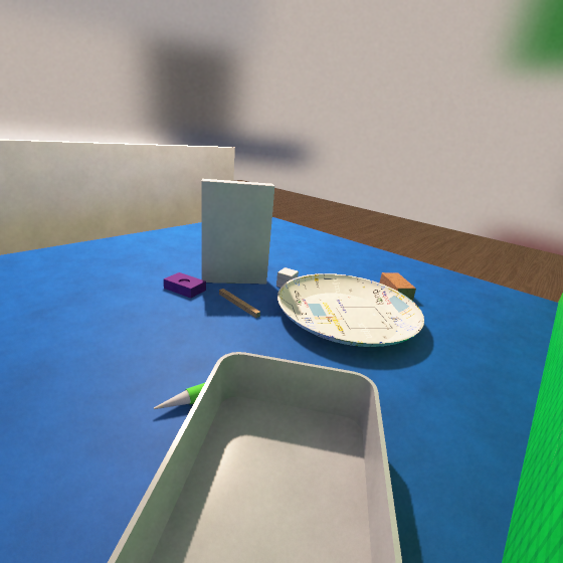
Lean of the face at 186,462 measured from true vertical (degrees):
0 degrees
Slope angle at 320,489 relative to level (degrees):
0 degrees
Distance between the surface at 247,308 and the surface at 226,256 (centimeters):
13.0 cm
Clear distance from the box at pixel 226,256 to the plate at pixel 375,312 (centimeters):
5.6 cm
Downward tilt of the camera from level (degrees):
24 degrees
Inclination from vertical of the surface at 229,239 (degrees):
0 degrees
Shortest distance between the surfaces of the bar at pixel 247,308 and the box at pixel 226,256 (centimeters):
4.3 cm
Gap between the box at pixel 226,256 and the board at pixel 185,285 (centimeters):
2.1 cm
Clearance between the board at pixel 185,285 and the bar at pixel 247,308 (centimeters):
2.8 cm
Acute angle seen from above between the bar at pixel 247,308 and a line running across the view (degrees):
46 degrees
